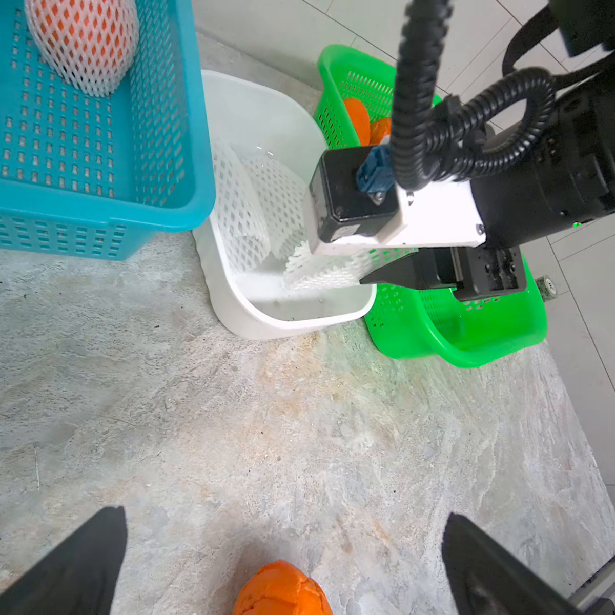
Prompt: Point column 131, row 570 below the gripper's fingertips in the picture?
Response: Yes.

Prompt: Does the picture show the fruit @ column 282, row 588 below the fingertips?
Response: Yes.

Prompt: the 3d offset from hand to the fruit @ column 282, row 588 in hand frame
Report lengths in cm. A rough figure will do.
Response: Roughly 0 centimeters left, 14 centimeters down and 6 centimeters forward.

